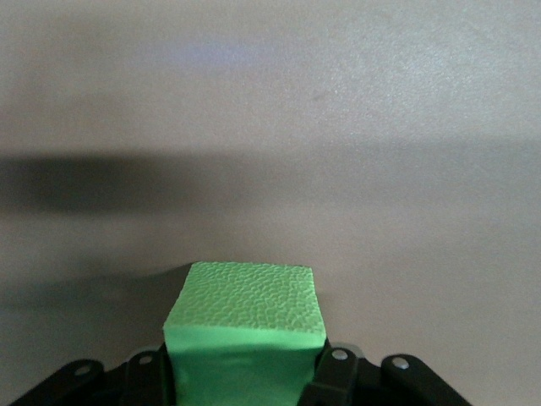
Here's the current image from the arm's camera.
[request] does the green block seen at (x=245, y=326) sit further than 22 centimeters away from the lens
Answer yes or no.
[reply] No
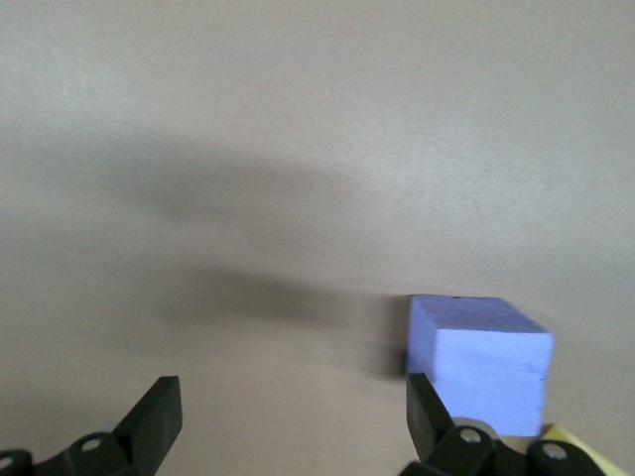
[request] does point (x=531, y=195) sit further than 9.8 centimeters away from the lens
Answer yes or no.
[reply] Yes
